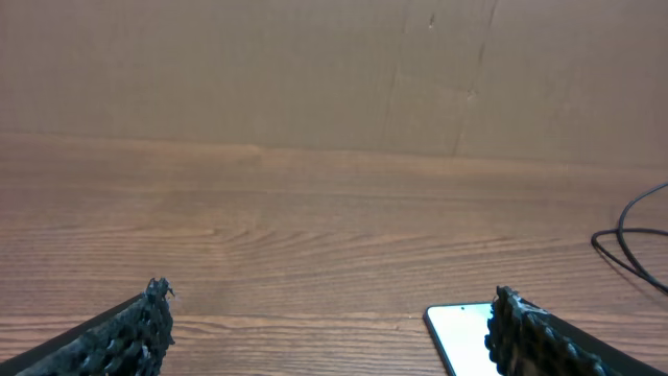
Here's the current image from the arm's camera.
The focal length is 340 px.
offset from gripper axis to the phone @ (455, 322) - right by 10.7 centimeters, then down by 16.5 centimeters
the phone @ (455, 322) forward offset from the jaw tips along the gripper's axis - 14.6 centimeters
